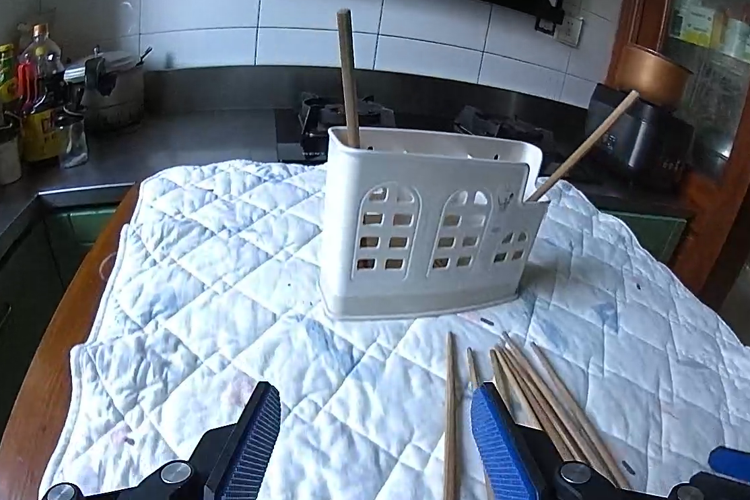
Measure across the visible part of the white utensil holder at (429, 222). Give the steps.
True size ≈ 15.5 cm
Edges: (427, 314), (440, 133)
Apparent size = √((440 - 427)² + (314 - 133)²) = 181 px
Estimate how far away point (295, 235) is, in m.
0.44
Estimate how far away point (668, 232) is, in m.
0.94
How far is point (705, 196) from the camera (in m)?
0.89
